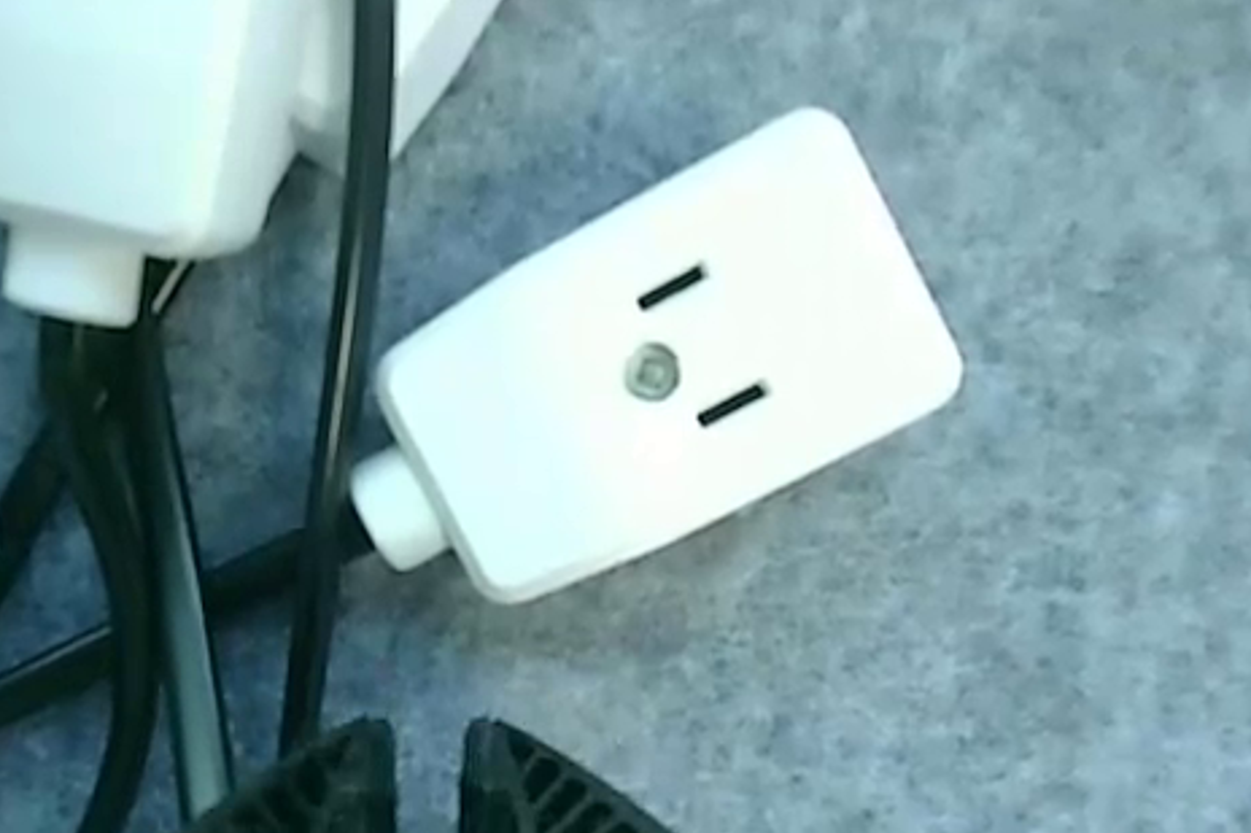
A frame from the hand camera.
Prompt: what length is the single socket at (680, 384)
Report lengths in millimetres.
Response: Probably 57 millimetres.

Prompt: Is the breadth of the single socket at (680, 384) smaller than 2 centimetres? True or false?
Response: false

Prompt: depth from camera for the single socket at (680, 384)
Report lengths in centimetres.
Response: 11.3 centimetres or so.

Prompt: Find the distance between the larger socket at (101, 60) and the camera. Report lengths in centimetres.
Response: Close to 9.9 centimetres.

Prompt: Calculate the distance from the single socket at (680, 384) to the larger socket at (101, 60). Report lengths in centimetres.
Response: It's about 5.7 centimetres.

